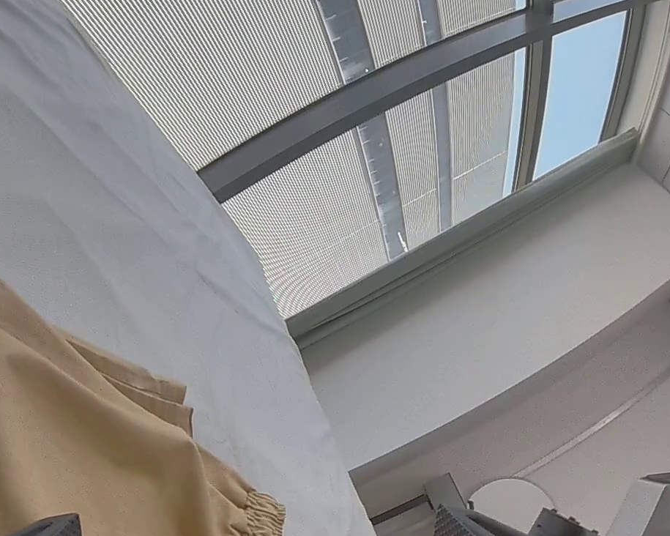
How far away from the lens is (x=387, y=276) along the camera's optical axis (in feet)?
6.711

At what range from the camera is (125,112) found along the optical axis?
0.721 meters

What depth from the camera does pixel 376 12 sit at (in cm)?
126.9

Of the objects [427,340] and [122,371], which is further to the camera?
[427,340]

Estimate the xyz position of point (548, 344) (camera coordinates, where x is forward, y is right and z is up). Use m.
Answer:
(1.919, 1.149, -0.367)

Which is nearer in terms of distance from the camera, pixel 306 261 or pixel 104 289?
pixel 104 289

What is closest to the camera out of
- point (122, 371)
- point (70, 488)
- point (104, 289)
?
point (70, 488)

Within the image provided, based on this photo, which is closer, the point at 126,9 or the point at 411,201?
the point at 126,9

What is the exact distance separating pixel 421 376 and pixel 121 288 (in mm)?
1850

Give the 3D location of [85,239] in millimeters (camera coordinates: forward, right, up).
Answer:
(297, -222, 33)

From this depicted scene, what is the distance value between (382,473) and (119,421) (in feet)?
7.900

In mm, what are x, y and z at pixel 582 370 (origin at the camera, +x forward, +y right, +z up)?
(2452, 1771, -645)

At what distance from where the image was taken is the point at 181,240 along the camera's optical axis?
0.601m

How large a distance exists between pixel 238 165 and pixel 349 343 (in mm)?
1165

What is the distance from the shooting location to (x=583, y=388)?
2397 millimetres

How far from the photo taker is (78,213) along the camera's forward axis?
0.307m

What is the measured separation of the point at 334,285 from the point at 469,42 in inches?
52.79

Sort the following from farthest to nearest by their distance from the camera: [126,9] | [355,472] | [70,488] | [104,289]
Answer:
1. [355,472]
2. [126,9]
3. [104,289]
4. [70,488]

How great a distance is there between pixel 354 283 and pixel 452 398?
78.7 cm

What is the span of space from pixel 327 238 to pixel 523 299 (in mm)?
1129

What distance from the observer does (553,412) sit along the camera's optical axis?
2.364 m

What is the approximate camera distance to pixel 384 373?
199.6cm

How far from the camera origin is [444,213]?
215.7 centimetres
